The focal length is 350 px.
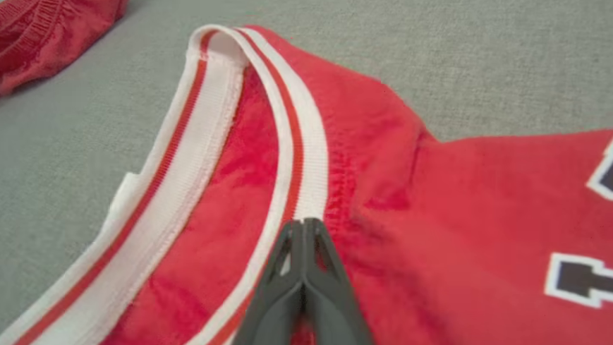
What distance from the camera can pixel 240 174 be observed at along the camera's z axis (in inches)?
5.82

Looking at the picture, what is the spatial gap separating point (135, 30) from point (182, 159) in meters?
0.230

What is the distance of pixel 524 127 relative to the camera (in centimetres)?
13.5

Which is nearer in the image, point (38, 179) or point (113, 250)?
point (113, 250)

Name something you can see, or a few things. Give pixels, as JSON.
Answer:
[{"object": "garment", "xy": [439, 231]}]

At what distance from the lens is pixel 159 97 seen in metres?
0.226

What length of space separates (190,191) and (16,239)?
4.99 inches

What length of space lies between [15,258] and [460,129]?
0.234 m

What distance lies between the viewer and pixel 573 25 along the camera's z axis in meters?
0.166

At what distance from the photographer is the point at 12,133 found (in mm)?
265

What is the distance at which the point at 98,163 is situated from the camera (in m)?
0.202

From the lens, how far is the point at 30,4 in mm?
300

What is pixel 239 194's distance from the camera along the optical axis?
0.142 metres

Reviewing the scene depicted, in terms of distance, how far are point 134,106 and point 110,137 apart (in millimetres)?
28

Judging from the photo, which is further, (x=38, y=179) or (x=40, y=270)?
(x=38, y=179)

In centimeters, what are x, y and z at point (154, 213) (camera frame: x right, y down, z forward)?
(-6.4, 1.7, 14.2)

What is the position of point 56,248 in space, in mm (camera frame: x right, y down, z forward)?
(-131, 40, 171)
